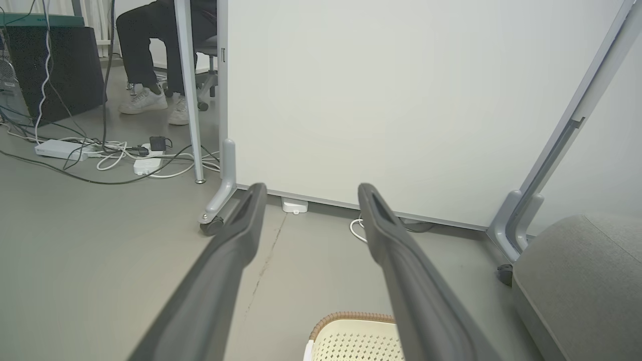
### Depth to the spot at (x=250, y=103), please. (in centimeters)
Looks like 73.2cm.

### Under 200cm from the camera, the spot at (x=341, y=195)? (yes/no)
yes

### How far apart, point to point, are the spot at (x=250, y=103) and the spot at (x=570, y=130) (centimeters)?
About 93.5cm, straight-line.

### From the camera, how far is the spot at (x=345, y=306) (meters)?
Roughly 0.605m from the viewpoint.

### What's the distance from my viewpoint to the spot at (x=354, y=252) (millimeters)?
Roughly 767mm from the viewpoint.

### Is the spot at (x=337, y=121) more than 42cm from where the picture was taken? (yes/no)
yes

